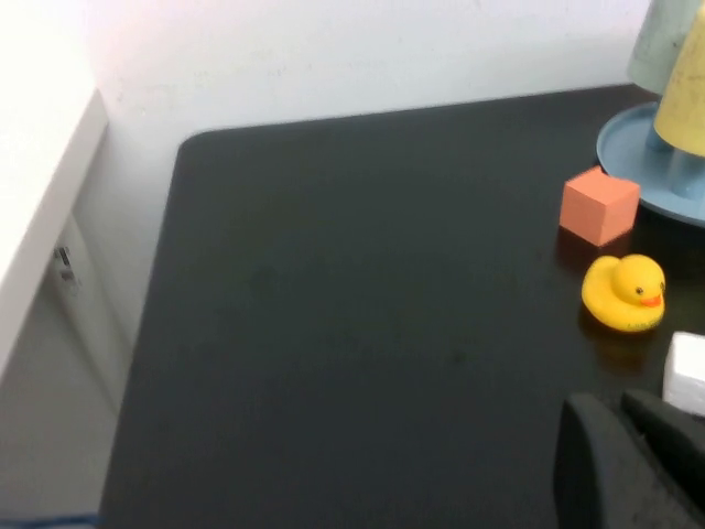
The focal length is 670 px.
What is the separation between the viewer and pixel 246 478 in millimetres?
356

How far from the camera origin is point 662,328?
1.363 feet

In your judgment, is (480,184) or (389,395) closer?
(389,395)

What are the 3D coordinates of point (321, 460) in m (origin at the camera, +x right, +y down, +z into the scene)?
(-0.018, 0.102, 0.362)

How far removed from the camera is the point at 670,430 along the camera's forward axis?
9.9cm

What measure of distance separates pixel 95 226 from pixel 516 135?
455 mm

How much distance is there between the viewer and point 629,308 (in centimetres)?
40.8

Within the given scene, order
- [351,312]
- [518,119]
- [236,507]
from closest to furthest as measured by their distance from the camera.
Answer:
[236,507] → [351,312] → [518,119]

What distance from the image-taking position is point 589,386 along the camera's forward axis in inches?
15.20

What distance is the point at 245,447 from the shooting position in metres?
0.372

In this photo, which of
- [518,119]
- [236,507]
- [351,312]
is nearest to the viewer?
[236,507]

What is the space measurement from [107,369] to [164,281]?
320 mm

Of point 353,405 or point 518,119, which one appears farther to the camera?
point 518,119

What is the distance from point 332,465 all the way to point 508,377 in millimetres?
117

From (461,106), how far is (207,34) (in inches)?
9.91

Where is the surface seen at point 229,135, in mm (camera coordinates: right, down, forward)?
(-124, -134, 662)

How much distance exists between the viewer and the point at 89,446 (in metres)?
0.848

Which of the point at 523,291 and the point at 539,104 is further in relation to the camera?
the point at 539,104

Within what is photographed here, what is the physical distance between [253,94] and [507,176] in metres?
0.262

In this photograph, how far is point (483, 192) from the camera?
0.549 metres

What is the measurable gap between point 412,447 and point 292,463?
0.065 metres

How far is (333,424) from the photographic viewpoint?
1.243 ft

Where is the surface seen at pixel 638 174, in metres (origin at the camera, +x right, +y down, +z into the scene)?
(0.219, -0.075, 0.523)
